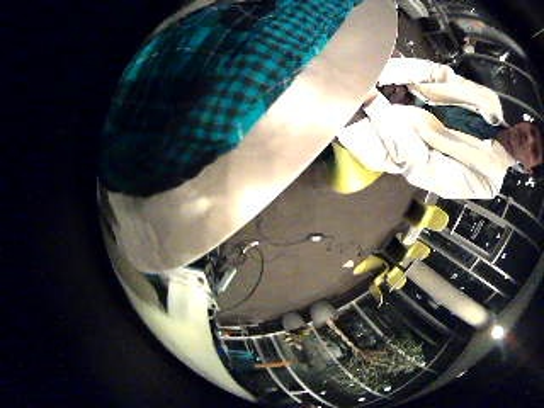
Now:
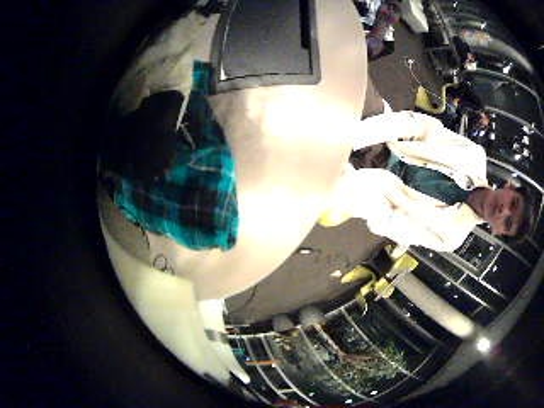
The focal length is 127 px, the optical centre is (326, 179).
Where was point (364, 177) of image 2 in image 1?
[395, 111]
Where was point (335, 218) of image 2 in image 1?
[358, 180]
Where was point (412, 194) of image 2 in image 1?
[446, 131]
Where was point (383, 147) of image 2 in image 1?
[406, 91]
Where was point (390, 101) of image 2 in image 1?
hidden
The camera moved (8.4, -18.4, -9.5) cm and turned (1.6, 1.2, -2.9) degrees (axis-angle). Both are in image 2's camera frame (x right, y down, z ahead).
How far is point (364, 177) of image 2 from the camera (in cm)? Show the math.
In image 1: (395, 111)
Lens distortion: too large to triangulate
Depth by eye ~ 44.3 cm
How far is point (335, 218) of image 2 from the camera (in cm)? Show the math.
In image 1: (358, 180)
Lens distortion: small
Corrected for the turn = (358, 180) rotated by (-1.6, -1.2, 2.9) degrees = (355, 185)
Shift in y = 185 - 218 = -33 px
Pixels from centre = 185 - 179 = 6 px
Depth = (focal length * move down - pixels from centre * move ahead) / shift = (127 * (-18.4) - 6 * (-9.5)) / (-33) = (-2336.8 - (-57)) / (-33) = -2279.8 / (-33) = 69.1 cm
